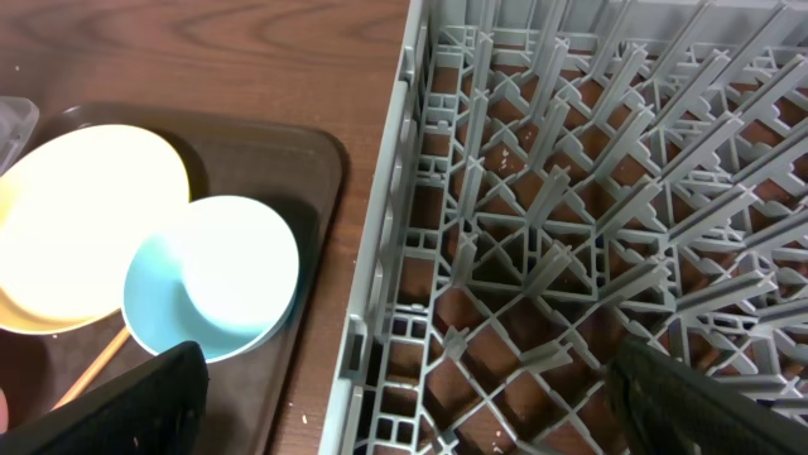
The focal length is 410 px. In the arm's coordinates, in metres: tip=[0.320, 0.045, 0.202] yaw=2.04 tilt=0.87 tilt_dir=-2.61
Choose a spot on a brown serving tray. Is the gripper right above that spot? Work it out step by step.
Brown serving tray: pixel (322, 166)
Going straight down, the gripper lands at: (419, 404)
Offset right in the picture ≈ -0.084 m
Offset up in the picture ≈ 0.194 m
Picture right, in the arm's axes = (cos(yaw), sin(yaw)) = (cos(2.04), sin(2.04)) = (-0.452, 0.892)
Picture up, in the arm's axes = (-sin(yaw), cos(yaw)) = (-0.892, -0.452)
Move = offset right · picture right + offset up · picture up = -0.084 · (-0.452, 0.892) + 0.194 · (-0.892, -0.452) = (-0.135, -0.163) m
New position = tip + move = (0.320, 0.045) + (-0.135, -0.163) = (0.185, -0.118) m
Length of the move = √((-0.135)² + (-0.163)²) = 0.212 m
Lined up (within 0.02 m)? 0.212 ≥ 0.02, so no
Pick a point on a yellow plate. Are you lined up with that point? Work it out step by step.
Yellow plate: pixel (95, 220)
Going straight down, the gripper lands at: (419, 404)
Offset right in the picture ≈ -0.281 m
Offset up in the picture ≈ 0.144 m
Picture right, in the arm's axes = (cos(yaw), sin(yaw)) = (cos(2.04), sin(2.04)) = (-0.452, 0.892)
Picture up, in the arm's axes = (-sin(yaw), cos(yaw)) = (-0.892, -0.452)
Move = offset right · picture right + offset up · picture up = -0.281 · (-0.452, 0.892) + 0.144 · (-0.892, -0.452) = (-0.001, -0.316) m
New position = tip + move = (0.320, 0.045) + (-0.001, -0.316) = (0.319, -0.271) m
Length of the move = √((-0.001)² + (-0.316)²) = 0.316 m
Lined up (within 0.02 m)? 0.316 ≥ 0.02, so no
